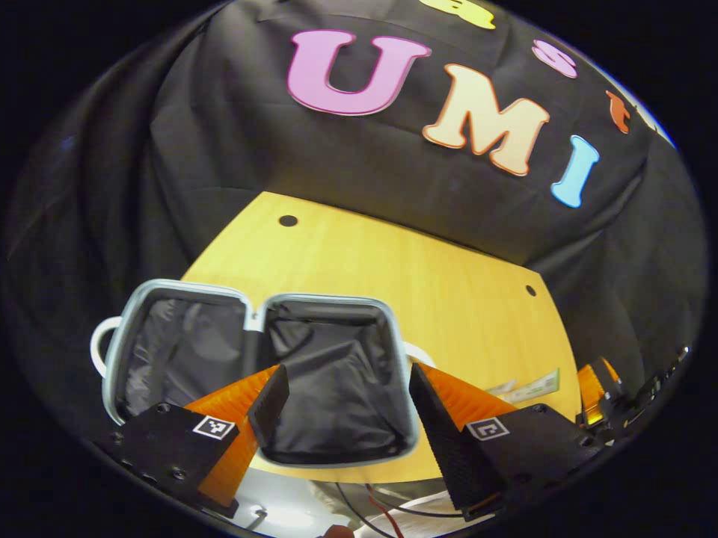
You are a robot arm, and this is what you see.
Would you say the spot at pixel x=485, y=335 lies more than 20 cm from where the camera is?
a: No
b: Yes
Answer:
b
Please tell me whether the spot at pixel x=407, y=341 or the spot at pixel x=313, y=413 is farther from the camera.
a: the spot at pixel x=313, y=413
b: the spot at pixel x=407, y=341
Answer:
b
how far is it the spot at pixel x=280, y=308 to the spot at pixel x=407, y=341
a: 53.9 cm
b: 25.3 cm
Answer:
b
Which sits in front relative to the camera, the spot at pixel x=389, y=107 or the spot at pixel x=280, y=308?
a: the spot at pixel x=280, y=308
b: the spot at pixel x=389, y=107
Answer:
a
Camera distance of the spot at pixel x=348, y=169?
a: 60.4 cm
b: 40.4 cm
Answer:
a
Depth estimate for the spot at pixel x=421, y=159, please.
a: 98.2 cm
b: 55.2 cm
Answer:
b
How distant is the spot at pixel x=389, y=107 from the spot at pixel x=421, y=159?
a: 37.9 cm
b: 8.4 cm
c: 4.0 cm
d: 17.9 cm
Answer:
d
